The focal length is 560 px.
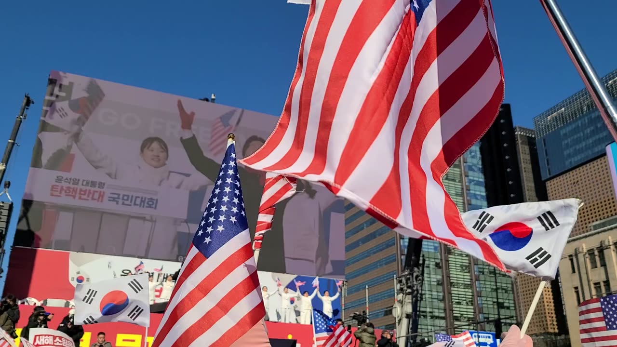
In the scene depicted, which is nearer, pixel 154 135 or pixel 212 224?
pixel 212 224

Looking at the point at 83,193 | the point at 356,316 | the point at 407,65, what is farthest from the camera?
the point at 83,193

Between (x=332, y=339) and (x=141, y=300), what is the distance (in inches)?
151

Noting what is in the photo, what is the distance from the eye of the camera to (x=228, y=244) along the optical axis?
4531 mm

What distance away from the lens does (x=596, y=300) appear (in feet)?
25.4

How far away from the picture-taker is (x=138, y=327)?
18.3m

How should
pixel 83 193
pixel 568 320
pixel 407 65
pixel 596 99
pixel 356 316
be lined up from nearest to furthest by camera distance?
pixel 596 99
pixel 407 65
pixel 356 316
pixel 83 193
pixel 568 320

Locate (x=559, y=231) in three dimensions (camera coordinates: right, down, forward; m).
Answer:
(2.51, 0.58, 5.62)

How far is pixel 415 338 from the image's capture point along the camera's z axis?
719 inches

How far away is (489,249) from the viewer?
2.89 meters

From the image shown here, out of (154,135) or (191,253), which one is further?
(154,135)

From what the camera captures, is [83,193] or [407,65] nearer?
[407,65]

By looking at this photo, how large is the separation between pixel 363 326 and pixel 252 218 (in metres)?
16.3

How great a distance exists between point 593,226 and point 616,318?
77.9 m

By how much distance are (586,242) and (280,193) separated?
7234 cm

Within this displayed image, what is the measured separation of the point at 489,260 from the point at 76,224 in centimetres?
2291

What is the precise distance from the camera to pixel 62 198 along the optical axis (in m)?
23.1

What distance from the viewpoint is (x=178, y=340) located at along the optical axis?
425cm

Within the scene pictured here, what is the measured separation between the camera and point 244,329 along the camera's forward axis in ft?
14.1

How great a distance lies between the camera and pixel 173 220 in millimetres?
24750

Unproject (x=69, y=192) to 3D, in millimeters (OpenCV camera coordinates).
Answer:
(-9924, 770, 23312)

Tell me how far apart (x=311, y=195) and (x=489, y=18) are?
79.3 feet

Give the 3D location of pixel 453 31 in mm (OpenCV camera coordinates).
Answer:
(1009, -989, 3916)
